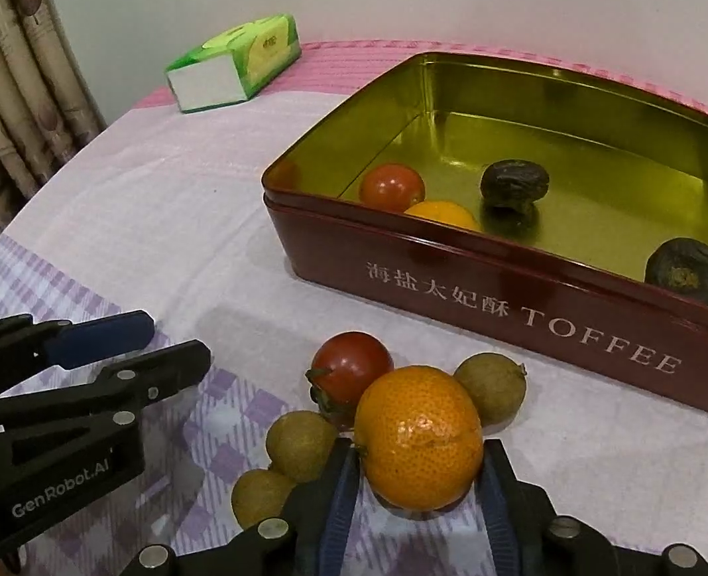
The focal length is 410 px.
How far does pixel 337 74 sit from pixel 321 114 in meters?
0.100

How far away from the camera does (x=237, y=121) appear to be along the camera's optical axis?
342 millimetres

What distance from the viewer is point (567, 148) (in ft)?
0.740

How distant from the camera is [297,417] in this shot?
12.5cm

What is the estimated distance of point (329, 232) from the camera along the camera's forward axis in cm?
15.4

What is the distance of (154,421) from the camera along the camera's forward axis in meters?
0.156

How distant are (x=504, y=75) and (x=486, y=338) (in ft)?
0.608

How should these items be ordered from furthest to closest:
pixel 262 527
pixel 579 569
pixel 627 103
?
1. pixel 627 103
2. pixel 262 527
3. pixel 579 569

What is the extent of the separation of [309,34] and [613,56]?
0.370 meters

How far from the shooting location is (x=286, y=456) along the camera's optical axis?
0.386ft

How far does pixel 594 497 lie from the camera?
0.102 m

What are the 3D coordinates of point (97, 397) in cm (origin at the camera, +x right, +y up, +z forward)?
(-8.2, -3.0, 10.6)

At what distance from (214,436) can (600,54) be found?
1.456 feet

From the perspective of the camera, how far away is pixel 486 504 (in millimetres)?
92

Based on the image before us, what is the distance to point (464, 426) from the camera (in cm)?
9.8

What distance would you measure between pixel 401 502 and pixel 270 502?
0.040 m

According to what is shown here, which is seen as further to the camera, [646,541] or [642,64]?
[642,64]

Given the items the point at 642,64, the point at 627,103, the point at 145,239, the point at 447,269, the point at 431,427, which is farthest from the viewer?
the point at 642,64

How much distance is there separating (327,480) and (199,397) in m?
0.088

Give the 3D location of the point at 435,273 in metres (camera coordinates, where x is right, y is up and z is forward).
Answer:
(0.028, 0.005, 0.138)

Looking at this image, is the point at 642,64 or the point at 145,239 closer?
the point at 145,239

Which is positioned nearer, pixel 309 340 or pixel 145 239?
pixel 309 340

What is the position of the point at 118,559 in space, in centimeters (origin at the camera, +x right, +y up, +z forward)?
(-10.2, -10.3, 11.8)
